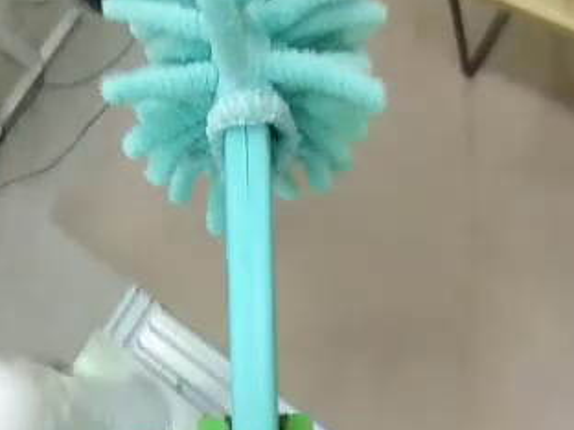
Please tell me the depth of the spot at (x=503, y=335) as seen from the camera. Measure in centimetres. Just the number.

60.7

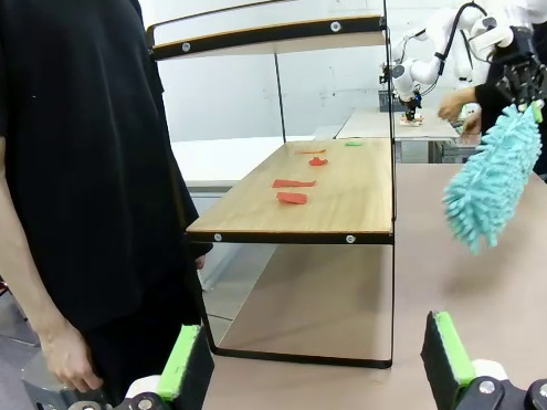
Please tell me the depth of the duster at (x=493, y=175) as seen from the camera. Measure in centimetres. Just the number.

45.3

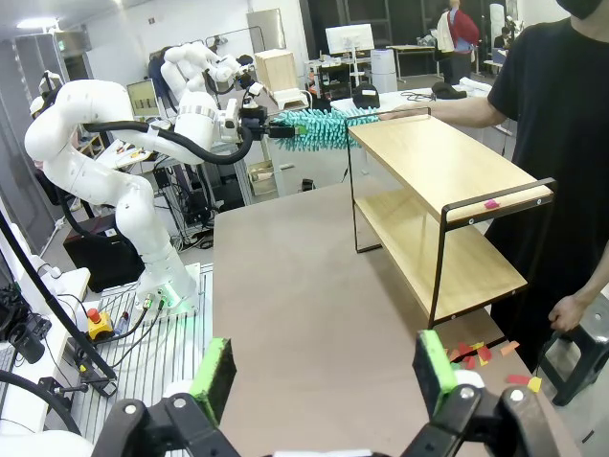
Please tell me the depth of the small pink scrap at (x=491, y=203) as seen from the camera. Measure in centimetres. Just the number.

39.1

